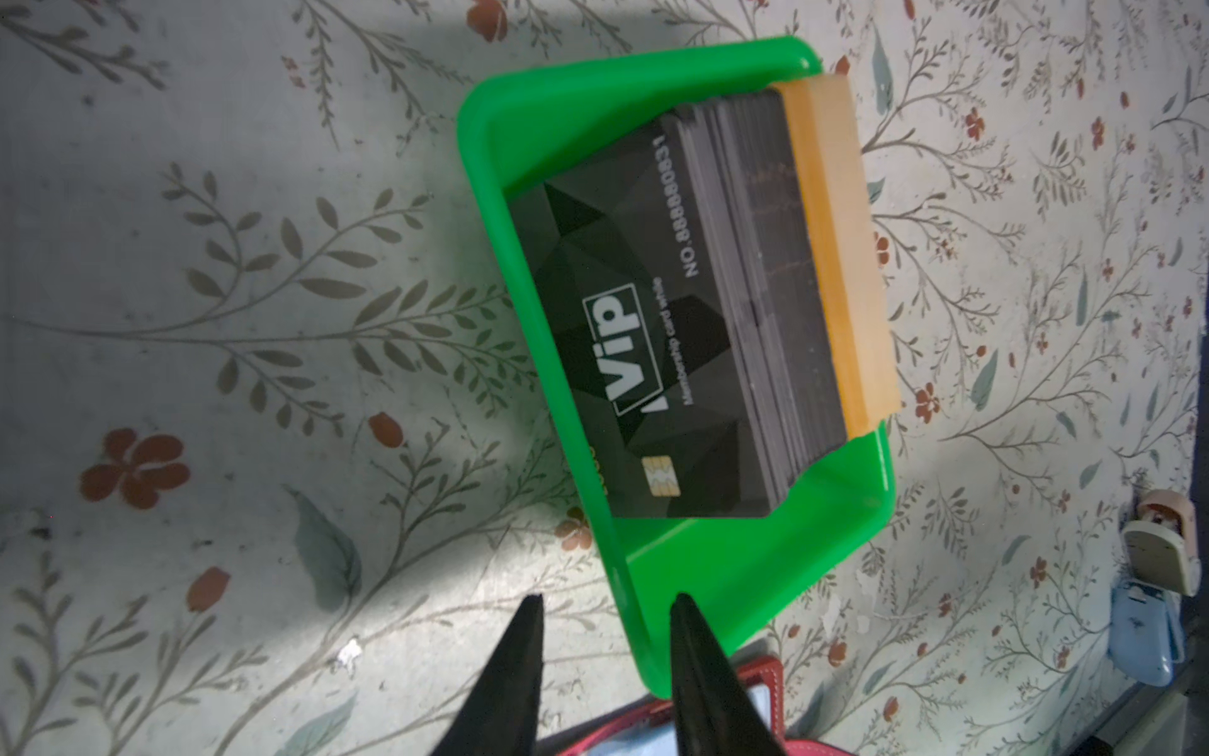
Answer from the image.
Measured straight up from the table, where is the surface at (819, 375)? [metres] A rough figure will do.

0.05m

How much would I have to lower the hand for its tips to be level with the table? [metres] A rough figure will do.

0.04m

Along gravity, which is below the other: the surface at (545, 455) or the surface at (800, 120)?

the surface at (545, 455)

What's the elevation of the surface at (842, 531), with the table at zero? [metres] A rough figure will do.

0.04m

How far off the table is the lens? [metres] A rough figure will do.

0.12m

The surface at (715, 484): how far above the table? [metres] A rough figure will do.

0.04m

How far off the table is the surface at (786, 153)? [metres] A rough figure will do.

0.04m

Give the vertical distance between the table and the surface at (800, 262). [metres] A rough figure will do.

0.05m

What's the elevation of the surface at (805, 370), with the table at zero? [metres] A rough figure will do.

0.05m

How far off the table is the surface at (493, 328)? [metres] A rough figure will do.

0.00m

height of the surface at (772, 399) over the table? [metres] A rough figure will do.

0.05m

